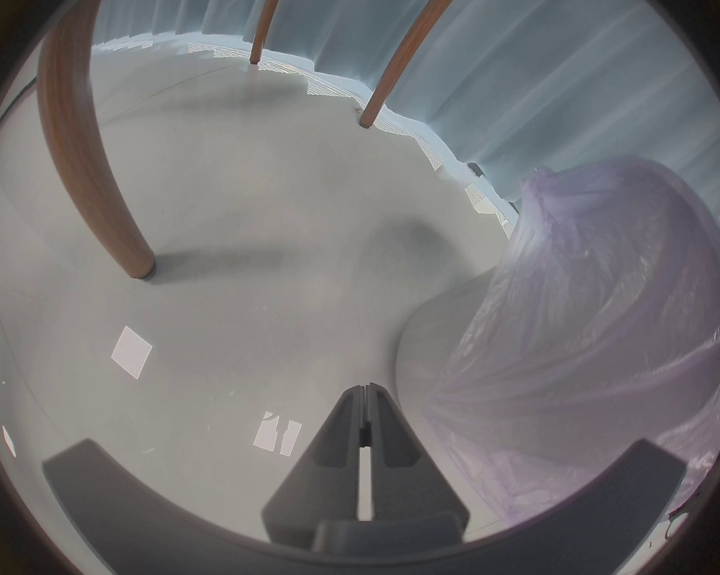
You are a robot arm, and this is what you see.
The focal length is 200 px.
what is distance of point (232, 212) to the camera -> 0.174 m
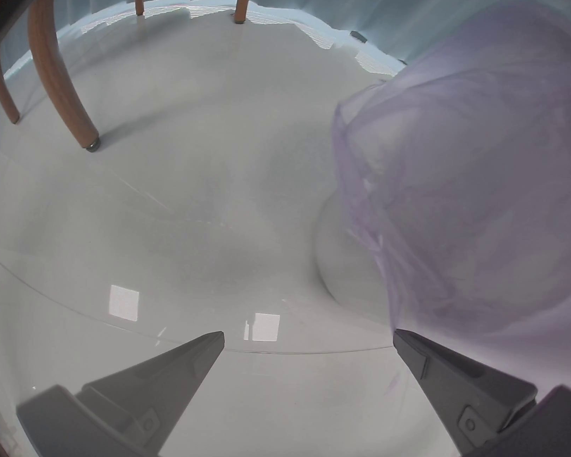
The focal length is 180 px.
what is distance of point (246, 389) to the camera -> 0.150 m
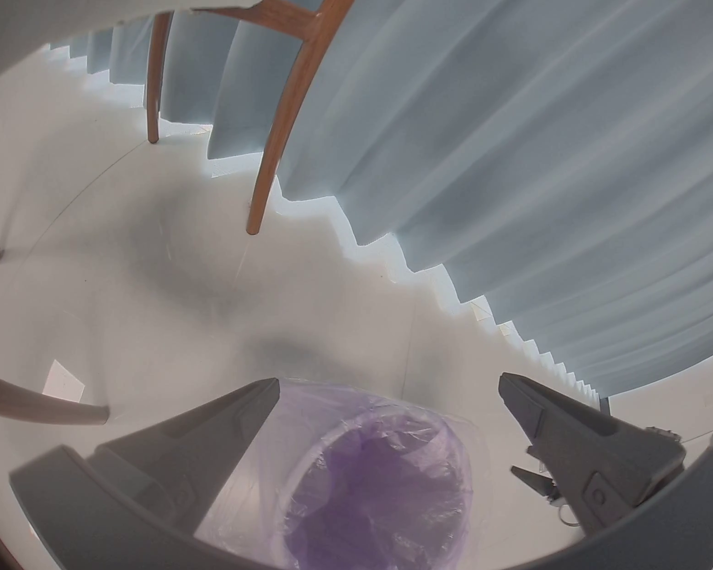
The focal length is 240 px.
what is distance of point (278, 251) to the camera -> 0.495 m
